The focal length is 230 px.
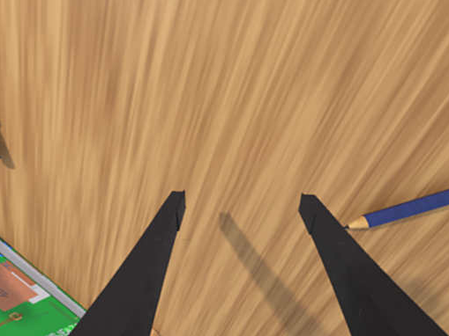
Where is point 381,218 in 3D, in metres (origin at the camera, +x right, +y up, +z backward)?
(0.110, -0.035, -0.163)

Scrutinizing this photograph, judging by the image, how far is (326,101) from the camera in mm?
143

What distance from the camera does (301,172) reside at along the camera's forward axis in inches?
6.40

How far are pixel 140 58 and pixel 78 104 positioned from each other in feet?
0.173

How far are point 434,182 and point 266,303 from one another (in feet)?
0.547

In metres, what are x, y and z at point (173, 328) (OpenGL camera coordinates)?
(-0.052, -0.166, -0.241)

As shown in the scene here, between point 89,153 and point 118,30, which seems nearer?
point 118,30

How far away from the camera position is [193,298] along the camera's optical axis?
22.1cm

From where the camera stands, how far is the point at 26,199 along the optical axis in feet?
0.606

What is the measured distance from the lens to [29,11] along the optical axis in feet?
0.433

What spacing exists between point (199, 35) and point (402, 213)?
175mm

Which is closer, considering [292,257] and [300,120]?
[300,120]

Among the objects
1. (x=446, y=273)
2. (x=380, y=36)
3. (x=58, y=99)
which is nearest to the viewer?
(x=380, y=36)

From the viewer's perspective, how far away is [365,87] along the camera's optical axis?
13.8cm

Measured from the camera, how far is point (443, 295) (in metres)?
0.202

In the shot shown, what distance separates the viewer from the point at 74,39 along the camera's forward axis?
13.6 cm

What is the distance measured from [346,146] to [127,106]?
0.477ft

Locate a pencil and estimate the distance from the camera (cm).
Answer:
(402,210), 16.1 cm

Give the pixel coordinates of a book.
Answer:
(31, 300)
